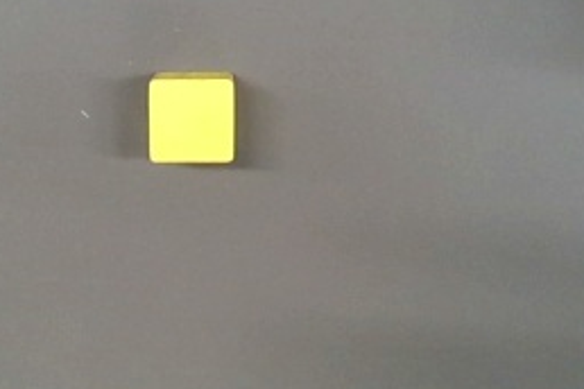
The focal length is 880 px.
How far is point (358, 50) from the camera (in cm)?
54.8
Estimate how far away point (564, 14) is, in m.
0.537
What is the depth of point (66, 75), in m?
0.561
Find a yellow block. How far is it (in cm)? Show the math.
Pixel: (193, 102)
Opposite edges: (192, 73), (192, 161)
Size in the image = 161 − 73 = 88 px
True size ≈ 5.2 cm
Distance from the camera = focal length × true size / size in the image = 880 × 5.2 / 88 = 52.0 cm
